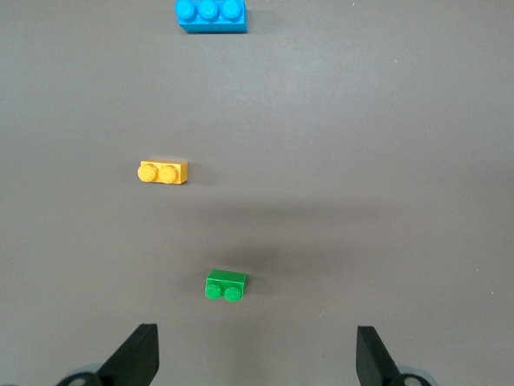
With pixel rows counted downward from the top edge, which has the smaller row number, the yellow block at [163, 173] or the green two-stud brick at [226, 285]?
the yellow block
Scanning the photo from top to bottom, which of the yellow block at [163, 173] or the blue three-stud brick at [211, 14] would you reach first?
the blue three-stud brick
